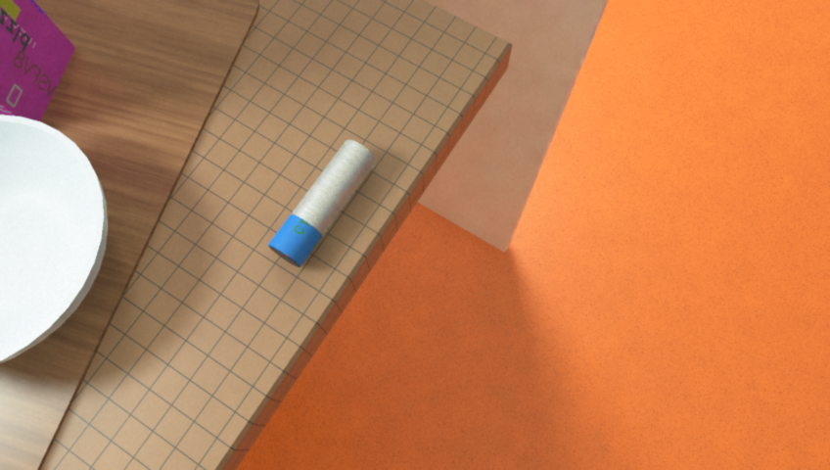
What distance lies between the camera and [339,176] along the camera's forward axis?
29.1 cm

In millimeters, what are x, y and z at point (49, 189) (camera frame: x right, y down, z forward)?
(-180, -22, 301)

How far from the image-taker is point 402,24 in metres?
0.341

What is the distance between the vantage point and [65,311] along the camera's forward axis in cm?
25.3

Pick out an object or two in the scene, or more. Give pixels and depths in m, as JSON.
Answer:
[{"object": "battery", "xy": [322, 203], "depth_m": 0.287}]

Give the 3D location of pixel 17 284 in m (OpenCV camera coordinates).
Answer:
(-0.188, 0.023, 0.289)

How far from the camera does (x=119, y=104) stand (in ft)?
1.065

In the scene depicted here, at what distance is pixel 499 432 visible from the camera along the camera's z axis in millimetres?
1066

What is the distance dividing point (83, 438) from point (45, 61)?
0.190 meters

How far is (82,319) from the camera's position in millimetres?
287

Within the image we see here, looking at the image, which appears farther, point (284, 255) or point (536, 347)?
point (536, 347)

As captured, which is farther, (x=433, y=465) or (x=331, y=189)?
(x=433, y=465)

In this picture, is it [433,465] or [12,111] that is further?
[433,465]

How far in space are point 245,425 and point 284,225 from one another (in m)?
0.091

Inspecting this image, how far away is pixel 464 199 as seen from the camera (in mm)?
1059

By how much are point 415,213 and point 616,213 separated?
39.2 cm

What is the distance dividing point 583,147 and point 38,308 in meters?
1.109

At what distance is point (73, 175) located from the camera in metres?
0.293
